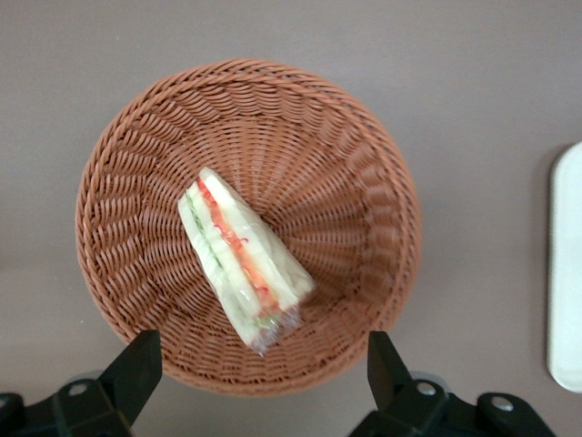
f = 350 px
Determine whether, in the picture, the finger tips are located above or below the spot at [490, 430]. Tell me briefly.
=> The finger tips appear above the spot at [490, 430] in the picture.
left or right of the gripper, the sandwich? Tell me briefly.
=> Easy: left.
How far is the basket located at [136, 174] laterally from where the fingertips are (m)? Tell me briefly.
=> I'd say 0.130 metres to the left.
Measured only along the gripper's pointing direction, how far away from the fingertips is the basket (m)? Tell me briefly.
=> 0.173 metres ahead.
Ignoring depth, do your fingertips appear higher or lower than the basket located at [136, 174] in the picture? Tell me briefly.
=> In the picture, the fingertips appear lower than the basket located at [136, 174].
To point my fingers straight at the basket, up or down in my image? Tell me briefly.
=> Camera frame says up.
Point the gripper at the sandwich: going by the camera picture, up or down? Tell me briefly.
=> It's up.
